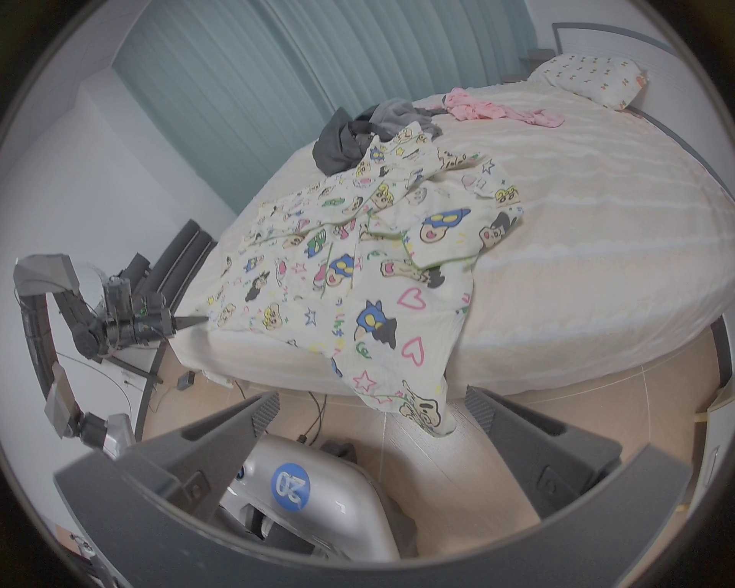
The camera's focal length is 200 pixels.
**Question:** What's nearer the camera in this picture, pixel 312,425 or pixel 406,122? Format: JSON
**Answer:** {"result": "pixel 406,122"}

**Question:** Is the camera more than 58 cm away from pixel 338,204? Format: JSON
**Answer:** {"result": false}

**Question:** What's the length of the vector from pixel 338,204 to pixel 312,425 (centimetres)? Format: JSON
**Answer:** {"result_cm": 66}

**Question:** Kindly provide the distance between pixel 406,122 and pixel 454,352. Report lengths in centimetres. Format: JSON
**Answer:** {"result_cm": 54}

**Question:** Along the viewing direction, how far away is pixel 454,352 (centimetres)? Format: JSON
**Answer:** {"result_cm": 17}

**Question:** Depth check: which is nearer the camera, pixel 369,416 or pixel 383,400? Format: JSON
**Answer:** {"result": "pixel 383,400"}

